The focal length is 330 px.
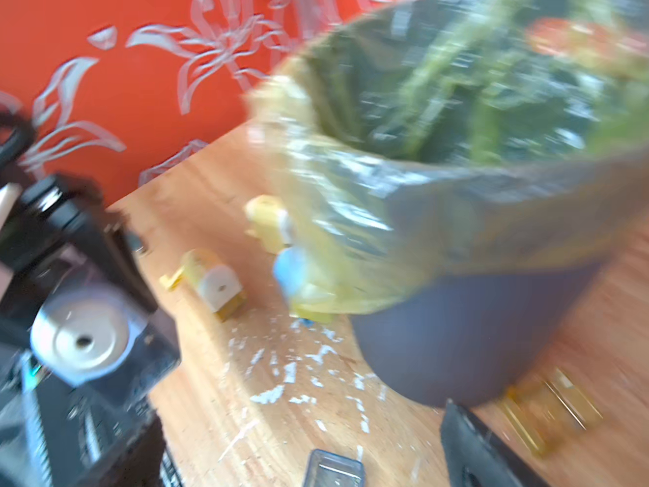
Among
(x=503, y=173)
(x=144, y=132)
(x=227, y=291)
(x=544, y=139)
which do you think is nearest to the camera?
(x=503, y=173)

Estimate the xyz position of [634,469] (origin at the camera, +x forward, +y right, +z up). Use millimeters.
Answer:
(292, 251, -171)

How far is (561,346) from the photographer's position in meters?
0.36

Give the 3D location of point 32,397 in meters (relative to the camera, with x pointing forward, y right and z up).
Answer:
(0.415, -0.389, -0.190)

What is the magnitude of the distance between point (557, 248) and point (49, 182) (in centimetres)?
27.5

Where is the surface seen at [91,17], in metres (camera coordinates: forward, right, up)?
(0.572, -0.433, 0.389)

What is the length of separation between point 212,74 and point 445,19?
2.190ft

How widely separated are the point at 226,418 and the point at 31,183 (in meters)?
0.28

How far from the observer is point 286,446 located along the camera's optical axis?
13.27 inches

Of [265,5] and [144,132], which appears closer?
[144,132]

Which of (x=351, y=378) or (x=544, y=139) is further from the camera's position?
(x=351, y=378)

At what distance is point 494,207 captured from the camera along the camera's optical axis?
0.13 m

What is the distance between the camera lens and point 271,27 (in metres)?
0.83

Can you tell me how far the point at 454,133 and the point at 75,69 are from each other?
0.70 metres

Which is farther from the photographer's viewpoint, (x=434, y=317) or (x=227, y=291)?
(x=227, y=291)

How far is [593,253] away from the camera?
159 mm

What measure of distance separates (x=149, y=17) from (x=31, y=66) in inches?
9.11

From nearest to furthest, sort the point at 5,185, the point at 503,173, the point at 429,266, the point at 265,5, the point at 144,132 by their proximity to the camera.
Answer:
the point at 503,173
the point at 429,266
the point at 5,185
the point at 144,132
the point at 265,5

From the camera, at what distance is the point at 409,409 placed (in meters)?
0.34

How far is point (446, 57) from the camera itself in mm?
233

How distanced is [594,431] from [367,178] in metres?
0.33

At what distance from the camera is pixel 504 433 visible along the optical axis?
319 millimetres

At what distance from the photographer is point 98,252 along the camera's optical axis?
0.654 ft
